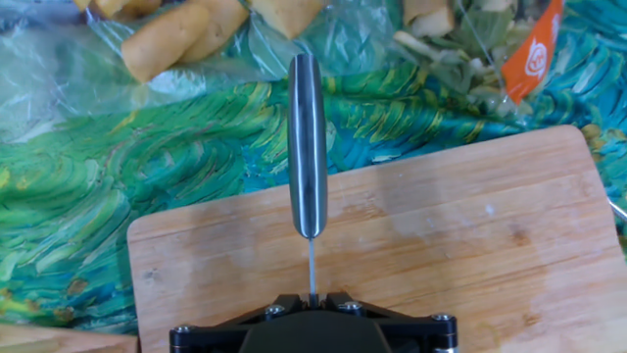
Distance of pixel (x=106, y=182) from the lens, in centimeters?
32.4 centimeters.
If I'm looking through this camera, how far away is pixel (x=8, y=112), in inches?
Roughly 13.0 inches from the viewpoint.
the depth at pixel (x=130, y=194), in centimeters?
Looks like 32.2 centimeters.
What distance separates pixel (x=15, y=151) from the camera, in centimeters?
It's roughly 33.2 centimeters from the lens.
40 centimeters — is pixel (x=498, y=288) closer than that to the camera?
yes
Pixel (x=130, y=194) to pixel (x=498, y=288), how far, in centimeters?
I get 26.5 centimeters.
